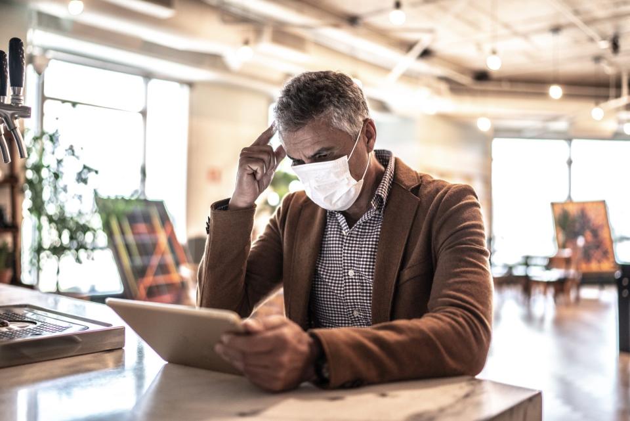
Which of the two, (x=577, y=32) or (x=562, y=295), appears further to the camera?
(x=562, y=295)

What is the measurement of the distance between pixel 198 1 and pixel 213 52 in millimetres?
929

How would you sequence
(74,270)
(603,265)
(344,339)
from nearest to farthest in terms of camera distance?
(344,339) → (74,270) → (603,265)

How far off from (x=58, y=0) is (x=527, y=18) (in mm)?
6219

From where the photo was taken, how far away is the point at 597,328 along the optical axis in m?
7.67

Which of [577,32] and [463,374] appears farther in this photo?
[577,32]

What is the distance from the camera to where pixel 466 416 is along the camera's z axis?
1.02 meters

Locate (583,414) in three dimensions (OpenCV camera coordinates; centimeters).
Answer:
(176, 134, 391)

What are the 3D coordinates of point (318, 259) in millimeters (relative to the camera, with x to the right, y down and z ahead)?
(12, 163, 1998)

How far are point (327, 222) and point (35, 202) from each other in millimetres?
4606

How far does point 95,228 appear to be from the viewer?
613cm

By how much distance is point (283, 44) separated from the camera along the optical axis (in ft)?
24.8

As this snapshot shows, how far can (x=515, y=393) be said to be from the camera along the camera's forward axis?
46.2 inches

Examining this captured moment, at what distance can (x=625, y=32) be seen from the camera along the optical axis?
356 inches

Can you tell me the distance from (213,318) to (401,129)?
1155cm

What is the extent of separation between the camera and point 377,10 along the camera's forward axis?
805 cm

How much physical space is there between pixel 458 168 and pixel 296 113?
39.2 ft

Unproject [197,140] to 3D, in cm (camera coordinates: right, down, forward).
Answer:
(-189, -113, 952)

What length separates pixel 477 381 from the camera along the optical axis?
1258 mm

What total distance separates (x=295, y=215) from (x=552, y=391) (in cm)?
328

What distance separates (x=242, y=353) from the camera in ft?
3.70

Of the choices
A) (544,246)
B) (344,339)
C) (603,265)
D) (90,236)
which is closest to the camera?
(344,339)

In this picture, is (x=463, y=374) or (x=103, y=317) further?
(x=103, y=317)
